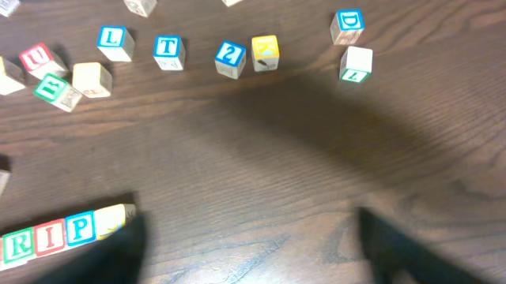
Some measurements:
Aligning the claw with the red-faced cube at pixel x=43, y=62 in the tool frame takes 24.8 centimetres to the left and 3.1 centimetres up.
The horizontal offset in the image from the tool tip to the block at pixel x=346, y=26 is 11.7 centimetres to the right.
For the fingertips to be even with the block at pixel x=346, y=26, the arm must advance 27.7 centimetres.
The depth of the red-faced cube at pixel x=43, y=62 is 30.1 centimetres.
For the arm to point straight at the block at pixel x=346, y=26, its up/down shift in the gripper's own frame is 6.9 centimetres up.
